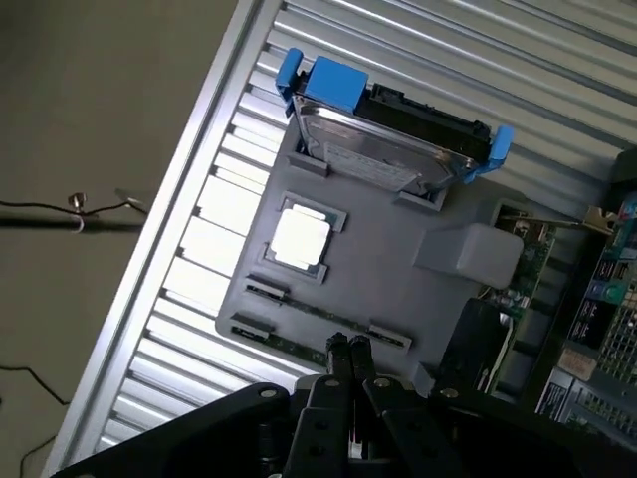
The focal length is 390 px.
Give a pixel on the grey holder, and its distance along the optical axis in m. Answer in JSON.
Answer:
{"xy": [397, 229], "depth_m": 0.335}

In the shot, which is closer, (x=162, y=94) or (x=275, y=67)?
(x=275, y=67)

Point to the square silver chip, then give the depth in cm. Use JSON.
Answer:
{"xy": [300, 237], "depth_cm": 32.4}

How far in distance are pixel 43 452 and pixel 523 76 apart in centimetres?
154.1

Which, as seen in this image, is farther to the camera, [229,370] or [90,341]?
[90,341]

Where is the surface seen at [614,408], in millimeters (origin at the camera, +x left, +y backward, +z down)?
(-208, -272, 116)

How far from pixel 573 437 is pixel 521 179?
30.2 centimetres

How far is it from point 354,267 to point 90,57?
1.26 metres

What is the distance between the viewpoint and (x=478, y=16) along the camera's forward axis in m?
0.34

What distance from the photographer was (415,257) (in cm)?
33.5

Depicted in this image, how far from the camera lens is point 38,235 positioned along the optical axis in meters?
1.20

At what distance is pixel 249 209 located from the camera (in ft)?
1.14

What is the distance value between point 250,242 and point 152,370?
14.7 cm

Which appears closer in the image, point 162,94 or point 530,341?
point 530,341

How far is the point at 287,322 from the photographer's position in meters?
0.34

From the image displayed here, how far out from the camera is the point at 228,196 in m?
0.35

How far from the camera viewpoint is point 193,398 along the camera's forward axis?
349 millimetres

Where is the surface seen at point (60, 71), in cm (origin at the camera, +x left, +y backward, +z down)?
(79.0, -118.8, -52.8)

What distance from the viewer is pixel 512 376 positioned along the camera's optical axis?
1.119 ft
